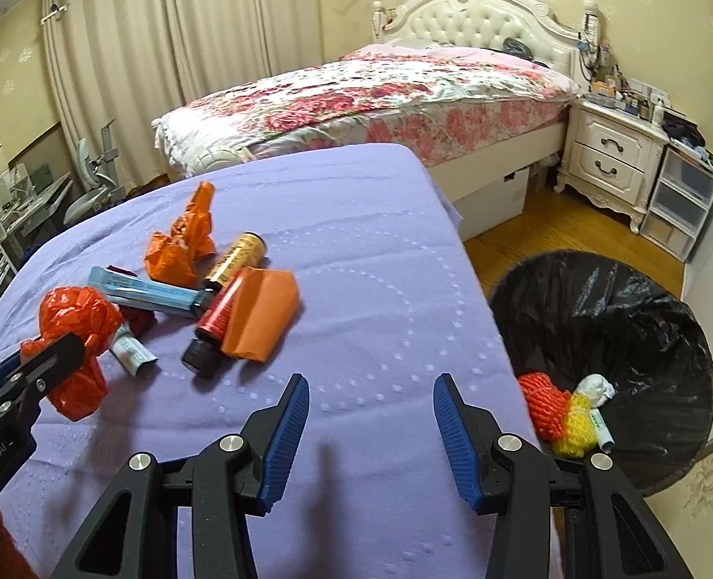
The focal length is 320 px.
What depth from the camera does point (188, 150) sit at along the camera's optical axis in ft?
1.895

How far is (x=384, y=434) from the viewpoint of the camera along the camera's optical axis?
12.9cm

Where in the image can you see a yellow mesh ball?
[579, 427]

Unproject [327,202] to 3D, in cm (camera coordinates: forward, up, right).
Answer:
(27.9, 7.8, -2.7)

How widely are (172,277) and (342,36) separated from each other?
11.446 feet

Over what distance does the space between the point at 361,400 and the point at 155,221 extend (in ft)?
1.102

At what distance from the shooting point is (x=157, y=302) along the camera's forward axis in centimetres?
18.4

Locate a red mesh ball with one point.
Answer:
(545, 401)

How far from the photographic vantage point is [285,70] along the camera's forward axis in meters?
2.459

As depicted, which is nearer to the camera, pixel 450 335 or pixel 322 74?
pixel 450 335

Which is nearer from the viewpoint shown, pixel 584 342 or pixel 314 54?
pixel 584 342

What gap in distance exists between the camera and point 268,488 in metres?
0.063

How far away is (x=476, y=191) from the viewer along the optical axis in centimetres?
107.7

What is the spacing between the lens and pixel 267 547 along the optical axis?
0.314 ft

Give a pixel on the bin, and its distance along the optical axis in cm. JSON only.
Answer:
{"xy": [605, 341], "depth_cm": 28.7}

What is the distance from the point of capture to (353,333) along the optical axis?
17.1 cm

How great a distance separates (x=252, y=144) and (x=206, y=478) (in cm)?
60.3

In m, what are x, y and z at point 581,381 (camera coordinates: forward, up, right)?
(0.306, -0.109, 0.271)

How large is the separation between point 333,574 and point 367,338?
118 millimetres

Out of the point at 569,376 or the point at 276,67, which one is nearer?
the point at 569,376
